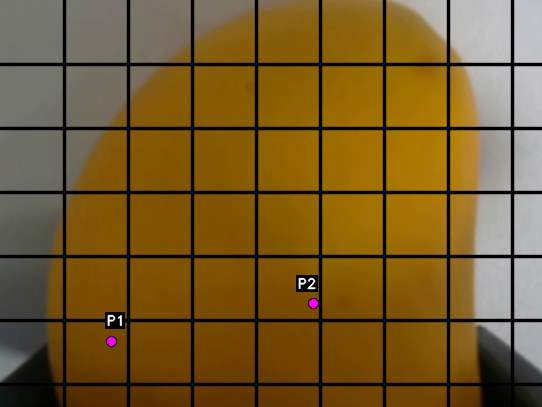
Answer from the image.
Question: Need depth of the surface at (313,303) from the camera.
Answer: Somewhere near 7.6 cm.

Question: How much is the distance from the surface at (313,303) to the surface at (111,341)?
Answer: Best guess: 2.6 cm.

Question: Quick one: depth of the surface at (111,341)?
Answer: 7.8 cm from the camera.

